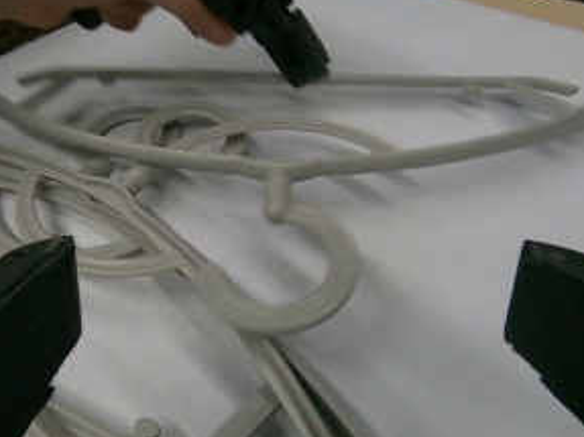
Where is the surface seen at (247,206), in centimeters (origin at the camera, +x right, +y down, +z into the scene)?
(-2.5, -0.7, 24.2)

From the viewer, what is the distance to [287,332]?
19.1 centimetres

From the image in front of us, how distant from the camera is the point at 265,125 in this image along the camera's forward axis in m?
0.280

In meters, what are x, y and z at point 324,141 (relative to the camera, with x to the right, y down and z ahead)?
(0.019, -0.048, 0.277)

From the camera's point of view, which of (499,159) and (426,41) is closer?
(499,159)

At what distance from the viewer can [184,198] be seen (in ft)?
0.808

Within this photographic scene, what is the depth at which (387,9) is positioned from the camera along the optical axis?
385 mm

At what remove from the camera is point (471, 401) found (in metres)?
0.179

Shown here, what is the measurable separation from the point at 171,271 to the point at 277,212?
0.063m

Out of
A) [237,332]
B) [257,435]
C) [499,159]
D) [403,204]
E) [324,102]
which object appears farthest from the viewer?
[324,102]

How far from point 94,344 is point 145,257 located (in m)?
0.047

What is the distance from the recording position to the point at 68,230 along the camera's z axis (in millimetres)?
231

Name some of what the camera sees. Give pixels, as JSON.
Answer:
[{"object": "hanger hook", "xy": [306, 299]}]

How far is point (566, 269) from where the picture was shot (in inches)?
3.16

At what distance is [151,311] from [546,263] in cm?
16.5

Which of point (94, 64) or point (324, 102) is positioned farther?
point (94, 64)

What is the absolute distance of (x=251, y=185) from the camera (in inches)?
9.96
